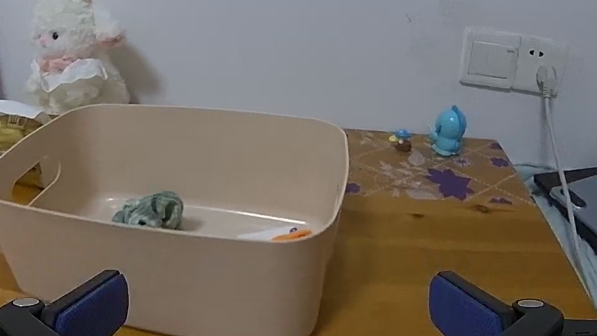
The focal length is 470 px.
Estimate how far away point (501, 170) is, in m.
0.622
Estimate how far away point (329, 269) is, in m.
0.439
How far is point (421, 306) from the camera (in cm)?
39.3
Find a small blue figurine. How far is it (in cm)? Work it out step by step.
Pixel: (451, 123)
Edges: (440, 154), (456, 106)
Apparent size = √((456 − 440)² + (154 − 106)²) = 51 px
Actual size ≈ 7.3 cm
Distance = focal length × actual size / apparent size = 470 × 7.3 / 51 = 67.3 cm
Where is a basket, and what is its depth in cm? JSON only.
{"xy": [244, 174], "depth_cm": 48.8}
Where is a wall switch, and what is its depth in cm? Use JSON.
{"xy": [489, 54], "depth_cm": 65.6}
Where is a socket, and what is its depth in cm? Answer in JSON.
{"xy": [539, 52], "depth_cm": 64.4}
